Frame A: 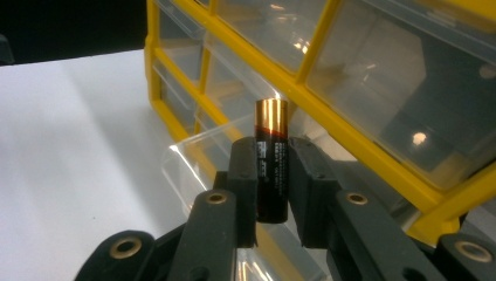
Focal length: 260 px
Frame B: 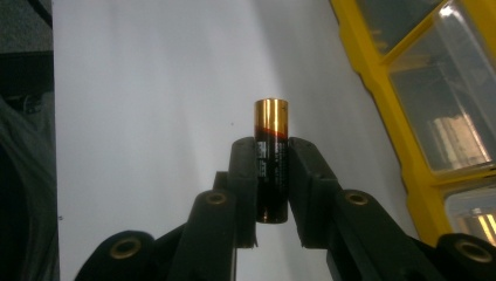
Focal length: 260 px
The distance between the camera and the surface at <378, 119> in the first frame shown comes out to 0.16 m.
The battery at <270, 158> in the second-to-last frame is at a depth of 0.09 m.
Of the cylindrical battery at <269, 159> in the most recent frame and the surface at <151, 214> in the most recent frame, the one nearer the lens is the cylindrical battery at <269, 159> in the most recent frame.
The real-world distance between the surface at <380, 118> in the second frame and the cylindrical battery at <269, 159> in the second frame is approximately 0.22 m.
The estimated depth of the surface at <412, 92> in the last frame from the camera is 0.22 m.
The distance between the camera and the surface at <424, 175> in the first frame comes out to 0.15 m.
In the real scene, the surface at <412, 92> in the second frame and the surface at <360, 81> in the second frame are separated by 0.06 m, point to point.
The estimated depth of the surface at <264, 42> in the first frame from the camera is 0.21 m.
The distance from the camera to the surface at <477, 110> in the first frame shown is 0.12 m.
